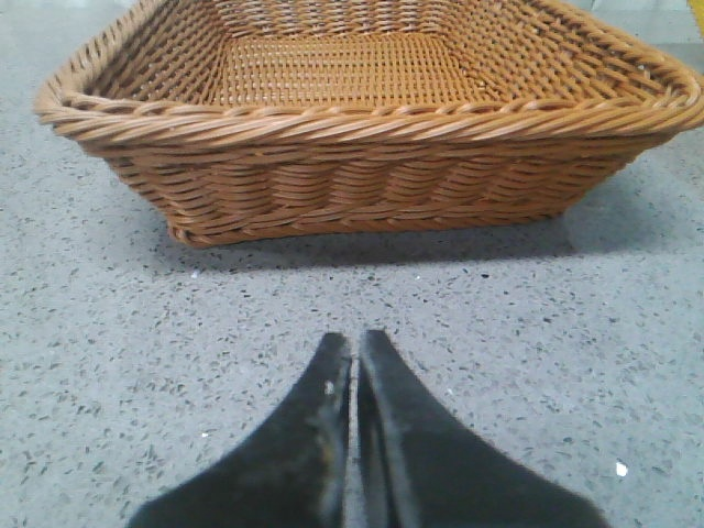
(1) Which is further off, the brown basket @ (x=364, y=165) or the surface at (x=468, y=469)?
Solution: the brown basket @ (x=364, y=165)
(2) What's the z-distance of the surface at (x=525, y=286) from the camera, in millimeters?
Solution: around 211 millimeters
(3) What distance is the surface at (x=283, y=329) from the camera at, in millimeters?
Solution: around 191 millimeters
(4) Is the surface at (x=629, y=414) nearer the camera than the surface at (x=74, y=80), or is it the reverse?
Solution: the surface at (x=629, y=414)
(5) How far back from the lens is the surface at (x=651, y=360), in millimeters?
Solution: around 181 millimeters
